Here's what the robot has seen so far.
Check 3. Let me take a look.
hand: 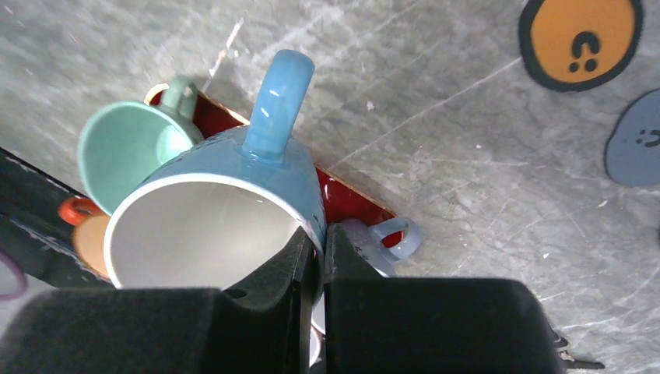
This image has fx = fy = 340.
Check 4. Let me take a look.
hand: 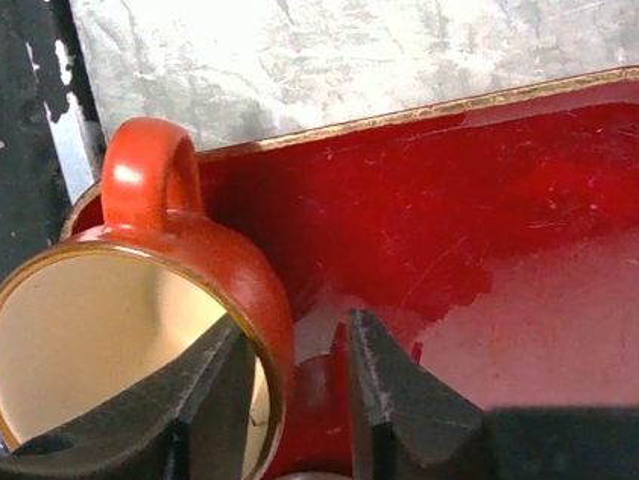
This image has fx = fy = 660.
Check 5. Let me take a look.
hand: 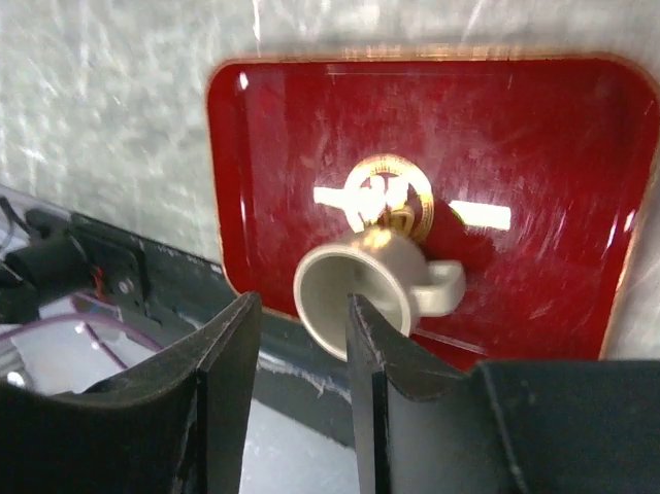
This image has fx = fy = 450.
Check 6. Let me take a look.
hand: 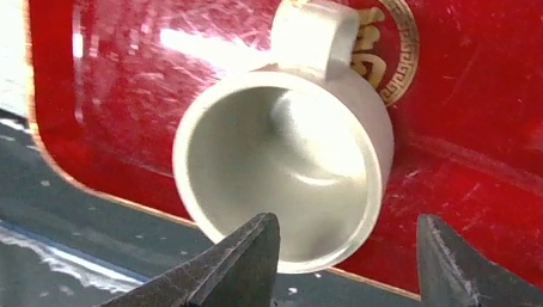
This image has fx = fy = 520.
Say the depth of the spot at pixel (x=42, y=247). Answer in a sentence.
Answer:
From where the picture was taken, the spot at pixel (x=42, y=247) is about 28.9 centimetres away.
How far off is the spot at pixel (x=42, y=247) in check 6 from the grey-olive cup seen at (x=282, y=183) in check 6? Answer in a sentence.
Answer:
Measured in 3D, the distance from the grey-olive cup seen at (x=282, y=183) in check 6 to the spot at pixel (x=42, y=247) in check 6 is 15.3 centimetres.
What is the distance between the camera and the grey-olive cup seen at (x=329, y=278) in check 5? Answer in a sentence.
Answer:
The distance from the camera to the grey-olive cup seen at (x=329, y=278) in check 5 is 26.1 centimetres.
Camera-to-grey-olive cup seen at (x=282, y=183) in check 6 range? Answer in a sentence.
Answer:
The range from the camera to the grey-olive cup seen at (x=282, y=183) in check 6 is 20.1 centimetres.
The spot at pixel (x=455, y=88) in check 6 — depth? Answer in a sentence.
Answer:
The spot at pixel (x=455, y=88) in check 6 has a depth from the camera of 18.3 centimetres.
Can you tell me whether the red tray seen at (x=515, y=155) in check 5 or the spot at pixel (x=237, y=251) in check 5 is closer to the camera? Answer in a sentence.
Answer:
Of the spot at pixel (x=237, y=251) in check 5 and the red tray seen at (x=515, y=155) in check 5, the one nearer the lens is the red tray seen at (x=515, y=155) in check 5.
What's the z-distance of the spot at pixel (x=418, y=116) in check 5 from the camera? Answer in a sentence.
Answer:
The spot at pixel (x=418, y=116) in check 5 has a depth from the camera of 23.3 centimetres.
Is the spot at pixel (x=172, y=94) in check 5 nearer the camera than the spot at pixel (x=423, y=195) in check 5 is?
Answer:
no
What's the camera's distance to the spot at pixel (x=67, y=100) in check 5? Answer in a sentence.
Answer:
The range from the camera to the spot at pixel (x=67, y=100) in check 5 is 39.6 centimetres.
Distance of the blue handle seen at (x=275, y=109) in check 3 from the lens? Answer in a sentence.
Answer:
The blue handle seen at (x=275, y=109) in check 3 lies at roughly 11.6 centimetres from the camera.
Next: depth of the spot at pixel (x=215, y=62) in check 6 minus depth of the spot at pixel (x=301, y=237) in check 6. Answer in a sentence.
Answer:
Along the optical axis, the spot at pixel (x=215, y=62) in check 6 is offset behind the spot at pixel (x=301, y=237) in check 6 by 3.3 centimetres.
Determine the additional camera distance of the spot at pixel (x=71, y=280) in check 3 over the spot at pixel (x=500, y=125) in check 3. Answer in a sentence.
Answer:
The spot at pixel (x=71, y=280) in check 3 sits deeper in the scene than the spot at pixel (x=500, y=125) in check 3, by 7.3 centimetres.
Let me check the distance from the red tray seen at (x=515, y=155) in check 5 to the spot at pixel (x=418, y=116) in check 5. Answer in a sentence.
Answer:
The segment joining the red tray seen at (x=515, y=155) in check 5 and the spot at pixel (x=418, y=116) in check 5 has a length of 5.2 centimetres.
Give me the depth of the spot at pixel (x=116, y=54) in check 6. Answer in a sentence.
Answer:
The estimated depth of the spot at pixel (x=116, y=54) in check 6 from the camera is 23.0 centimetres.
